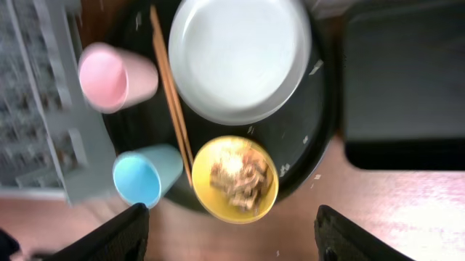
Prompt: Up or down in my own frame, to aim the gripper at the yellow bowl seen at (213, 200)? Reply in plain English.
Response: In the gripper's frame, pointing straight at the yellow bowl seen at (213, 200) requires the gripper to move down.

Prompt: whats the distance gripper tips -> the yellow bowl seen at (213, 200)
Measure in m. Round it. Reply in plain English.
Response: The fingertips are 0.27 metres from the yellow bowl seen at (213, 200).

